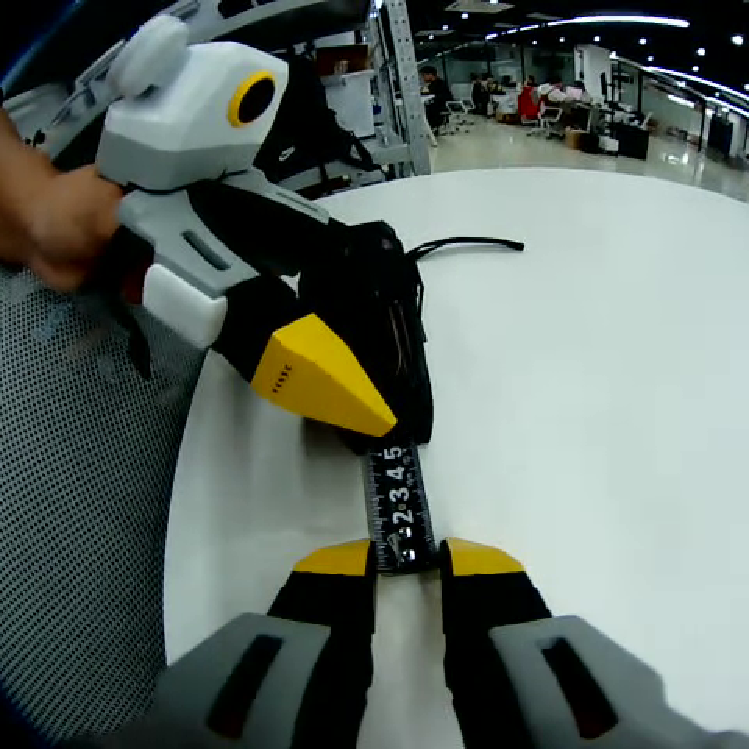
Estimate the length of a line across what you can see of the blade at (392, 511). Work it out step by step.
Real size: about 2.4 cm
Endpoints: (367, 517), (427, 504)
Size in pixels = sqrt((427 - 367)^2 + (517 - 504)^2) = 61 px
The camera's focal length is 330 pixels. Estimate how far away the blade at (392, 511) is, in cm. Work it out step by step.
Distance = focal length * real size / size in pixels = 330 * 2.4 / 61 = 13.0 cm
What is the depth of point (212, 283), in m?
0.09
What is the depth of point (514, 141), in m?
3.16
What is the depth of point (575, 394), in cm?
16.2
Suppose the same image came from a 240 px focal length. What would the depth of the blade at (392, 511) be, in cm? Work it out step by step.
Distance = focal length * real size / size in pixels = 240 * 2.4 / 61 = 9.4 cm
